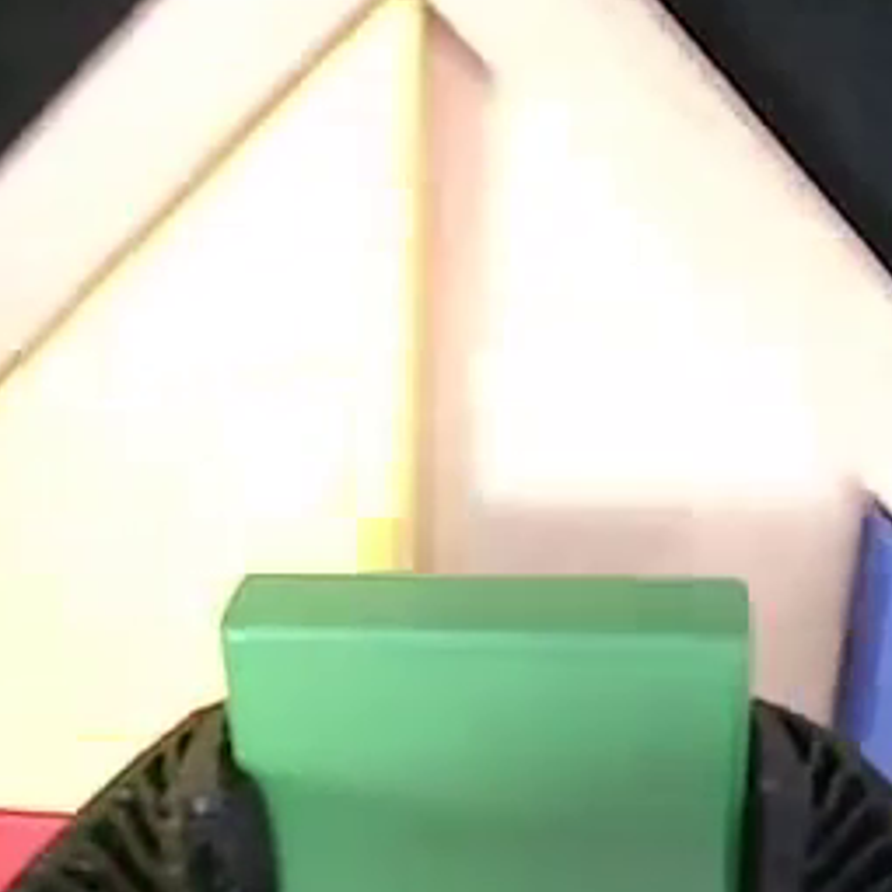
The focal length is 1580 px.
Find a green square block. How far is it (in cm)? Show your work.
Position in the image: (498, 764)
Endpoints: (263, 791), (739, 801)
Span in the image = sqrt((739 - 263)**2 + (801 - 791)**2) = 476 px
True span ~ 3.4 cm
Distance = focal length * true span / span in the image = 1580 * 3.4 / 476 = 11.3 cm
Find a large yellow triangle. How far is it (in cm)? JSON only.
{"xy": [8, 627], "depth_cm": 13.7}
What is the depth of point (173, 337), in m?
0.126
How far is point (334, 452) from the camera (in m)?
0.129
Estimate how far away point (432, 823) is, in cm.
11.5
